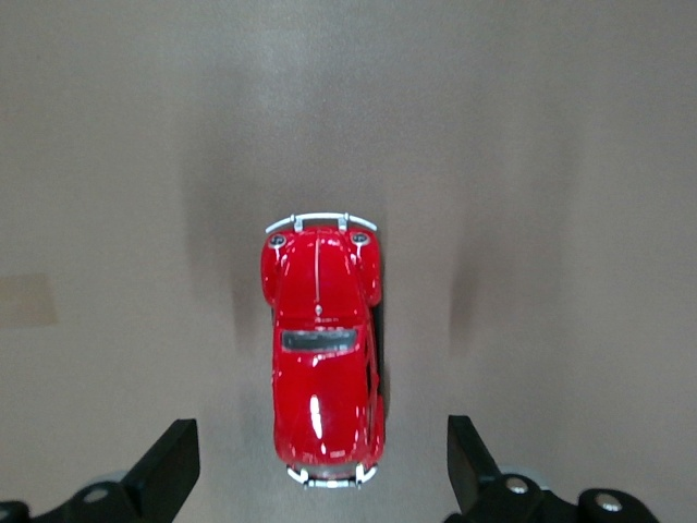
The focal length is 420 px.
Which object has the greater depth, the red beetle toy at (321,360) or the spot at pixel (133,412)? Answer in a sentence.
The spot at pixel (133,412), it's more distant.
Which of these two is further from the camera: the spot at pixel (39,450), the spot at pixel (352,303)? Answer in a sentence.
The spot at pixel (39,450) is more distant.
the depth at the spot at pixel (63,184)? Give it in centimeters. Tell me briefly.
Depth: 17.4 cm.
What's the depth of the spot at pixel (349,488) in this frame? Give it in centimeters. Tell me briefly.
About 19.6 cm.
